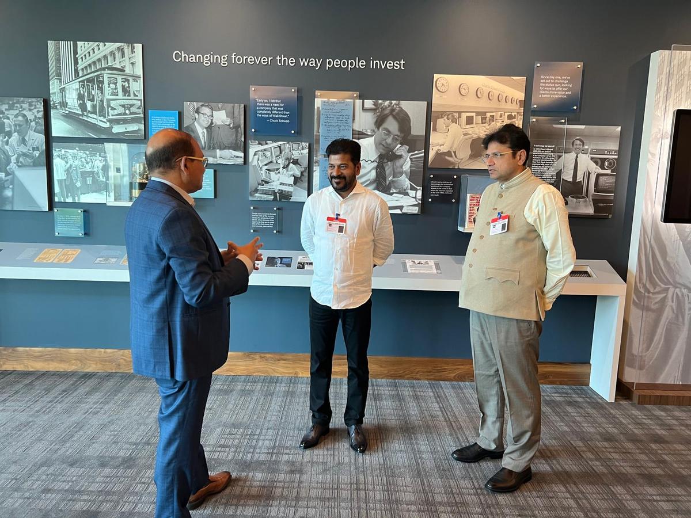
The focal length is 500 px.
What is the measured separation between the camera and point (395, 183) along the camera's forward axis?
12.0 ft

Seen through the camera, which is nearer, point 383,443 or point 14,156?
point 383,443

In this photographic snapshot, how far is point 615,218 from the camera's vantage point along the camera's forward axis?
3697 mm

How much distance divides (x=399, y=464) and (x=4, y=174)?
341 cm

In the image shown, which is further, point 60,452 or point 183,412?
point 60,452

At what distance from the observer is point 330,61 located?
11.7 ft

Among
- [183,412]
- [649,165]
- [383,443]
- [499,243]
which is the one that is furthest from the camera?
[649,165]

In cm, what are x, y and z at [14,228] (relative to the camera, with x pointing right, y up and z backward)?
(-248, 23, -373)

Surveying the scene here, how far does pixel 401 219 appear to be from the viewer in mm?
3723

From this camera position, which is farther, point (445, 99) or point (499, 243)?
point (445, 99)

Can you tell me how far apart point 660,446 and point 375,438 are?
5.49 ft

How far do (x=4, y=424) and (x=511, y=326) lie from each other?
2.95 meters

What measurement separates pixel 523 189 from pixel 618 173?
69.3 inches

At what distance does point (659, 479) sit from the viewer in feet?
8.46

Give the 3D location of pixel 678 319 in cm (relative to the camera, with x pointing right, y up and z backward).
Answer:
(237, -43, -354)

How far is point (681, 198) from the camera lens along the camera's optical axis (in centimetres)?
321

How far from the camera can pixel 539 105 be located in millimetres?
3572

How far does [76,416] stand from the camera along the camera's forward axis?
121 inches

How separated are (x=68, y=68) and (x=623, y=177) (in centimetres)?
408

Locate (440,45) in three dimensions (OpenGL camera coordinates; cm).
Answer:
(67, 152, -354)

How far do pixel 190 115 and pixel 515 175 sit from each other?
7.72 ft

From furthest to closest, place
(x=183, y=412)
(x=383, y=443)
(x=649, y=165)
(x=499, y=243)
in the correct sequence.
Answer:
(x=649, y=165), (x=383, y=443), (x=499, y=243), (x=183, y=412)

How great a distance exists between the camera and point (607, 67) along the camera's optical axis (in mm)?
3541
